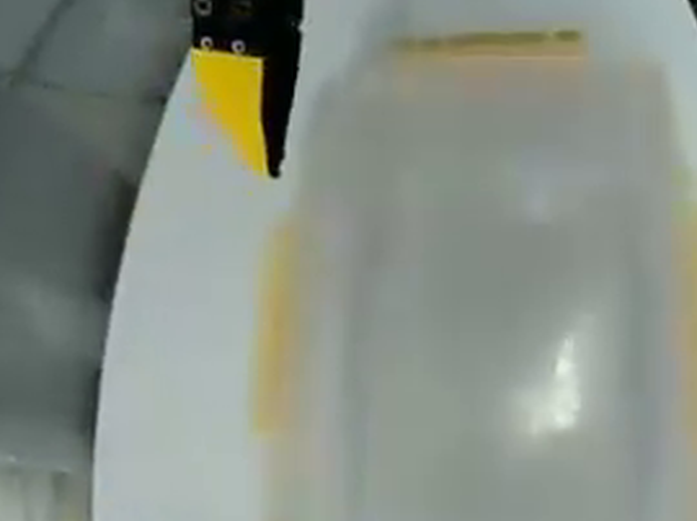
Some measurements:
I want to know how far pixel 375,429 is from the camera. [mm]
192

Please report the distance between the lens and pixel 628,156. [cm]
20.0

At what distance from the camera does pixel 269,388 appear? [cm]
21.2

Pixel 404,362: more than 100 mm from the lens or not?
yes

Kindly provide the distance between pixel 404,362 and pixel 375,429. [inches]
1.1

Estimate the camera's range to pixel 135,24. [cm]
32.2

